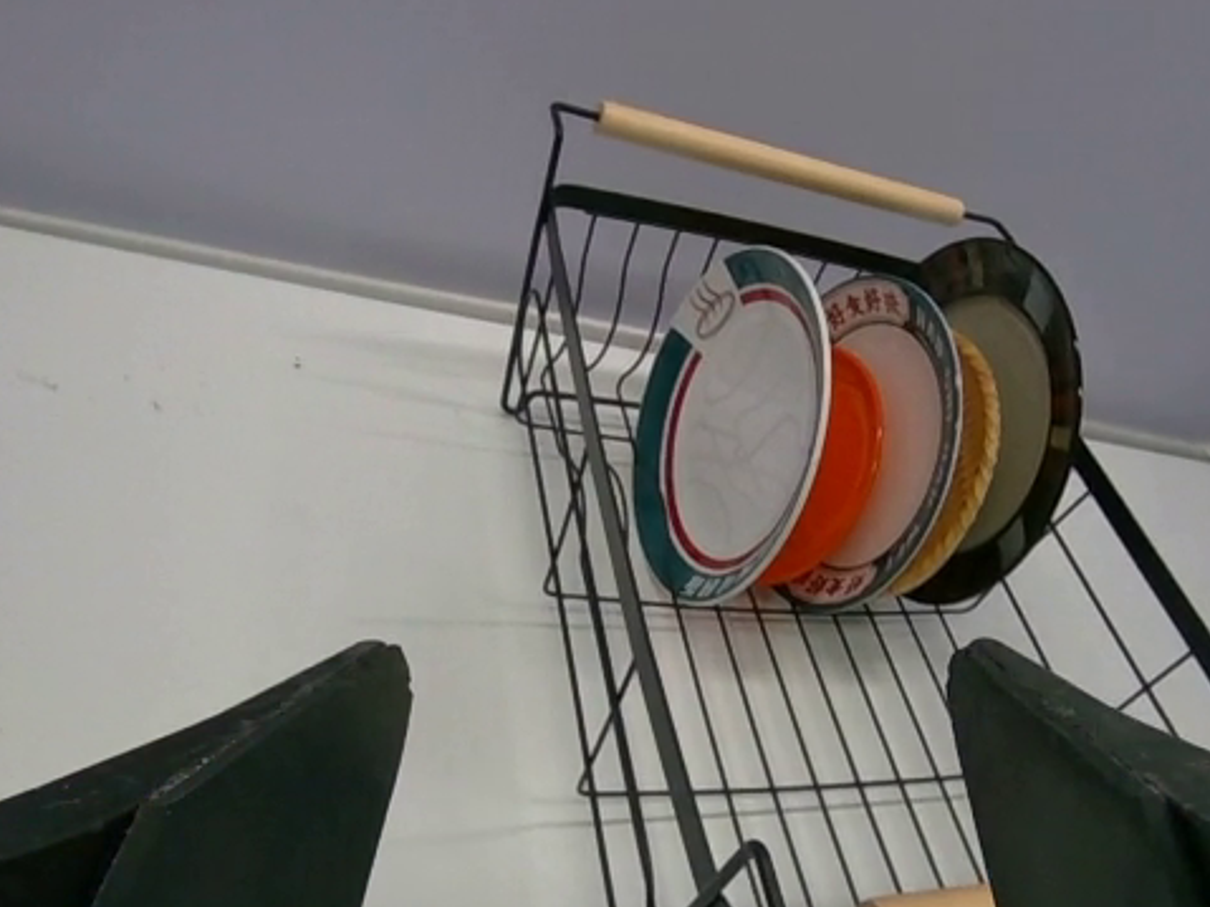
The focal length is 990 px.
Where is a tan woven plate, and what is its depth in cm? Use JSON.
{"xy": [981, 410], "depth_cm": 54.3}
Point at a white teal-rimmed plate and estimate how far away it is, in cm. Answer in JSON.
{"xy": [741, 382], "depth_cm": 54.6}
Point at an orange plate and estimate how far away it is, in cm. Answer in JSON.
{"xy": [852, 445], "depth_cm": 54.3}
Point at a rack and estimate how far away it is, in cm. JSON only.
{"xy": [769, 781], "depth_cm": 52.3}
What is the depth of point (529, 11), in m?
0.582
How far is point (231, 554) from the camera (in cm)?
48.9
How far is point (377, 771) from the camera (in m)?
0.138
